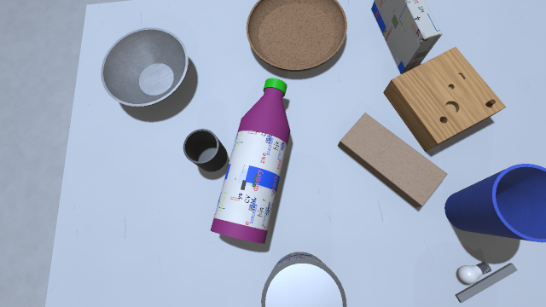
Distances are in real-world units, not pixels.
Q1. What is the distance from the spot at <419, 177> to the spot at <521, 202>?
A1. about 10cm

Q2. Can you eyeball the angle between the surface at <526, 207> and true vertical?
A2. about 6°

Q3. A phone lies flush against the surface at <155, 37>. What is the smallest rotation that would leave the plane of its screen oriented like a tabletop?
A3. about 55°

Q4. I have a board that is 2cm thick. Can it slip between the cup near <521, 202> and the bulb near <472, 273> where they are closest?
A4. yes

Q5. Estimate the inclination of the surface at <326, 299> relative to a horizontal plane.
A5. about 0°

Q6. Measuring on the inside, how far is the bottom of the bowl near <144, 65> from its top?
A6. about 4cm

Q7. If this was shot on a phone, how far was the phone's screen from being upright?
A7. about 74°

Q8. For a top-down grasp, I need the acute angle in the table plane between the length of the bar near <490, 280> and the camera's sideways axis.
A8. about 27°

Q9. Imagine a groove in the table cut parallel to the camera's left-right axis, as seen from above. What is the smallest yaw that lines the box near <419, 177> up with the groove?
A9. about 42°

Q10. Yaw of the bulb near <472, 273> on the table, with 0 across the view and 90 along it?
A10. about 21°

